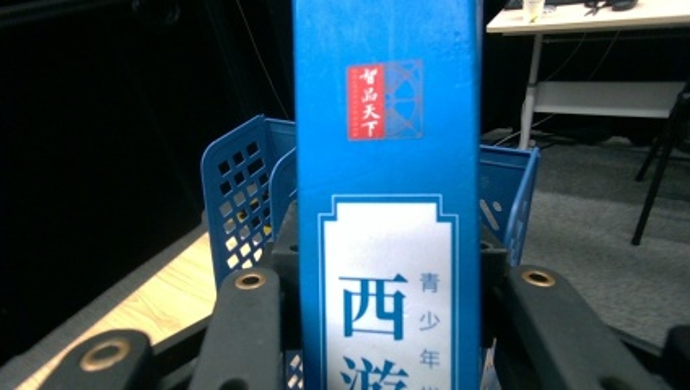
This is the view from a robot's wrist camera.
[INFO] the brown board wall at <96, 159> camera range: Not visible
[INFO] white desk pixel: <589, 20>
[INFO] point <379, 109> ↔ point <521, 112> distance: 205.8 centimeters
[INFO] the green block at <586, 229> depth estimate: Not found
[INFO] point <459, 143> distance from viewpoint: 6.4 centimeters
